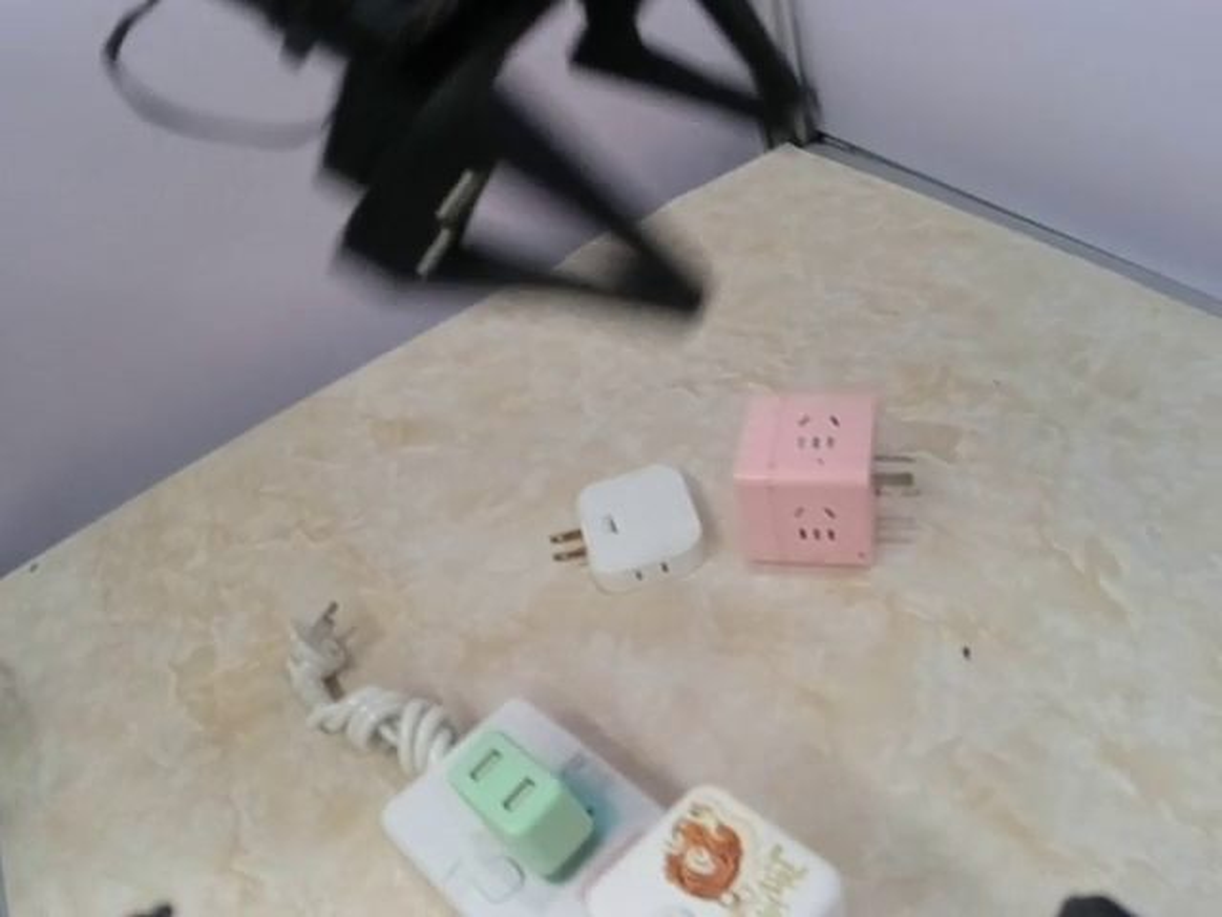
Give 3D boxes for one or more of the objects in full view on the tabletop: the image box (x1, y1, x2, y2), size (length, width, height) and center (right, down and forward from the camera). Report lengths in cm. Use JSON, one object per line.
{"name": "pink cube socket", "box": [735, 394, 876, 565], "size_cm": [6.0, 5.4, 6.0], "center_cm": [9.3, 1.4, 44.4]}
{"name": "white plug adapter", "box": [552, 464, 705, 592], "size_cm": [6.7, 6.2, 1.6], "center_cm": [1.0, 3.8, 47.9]}

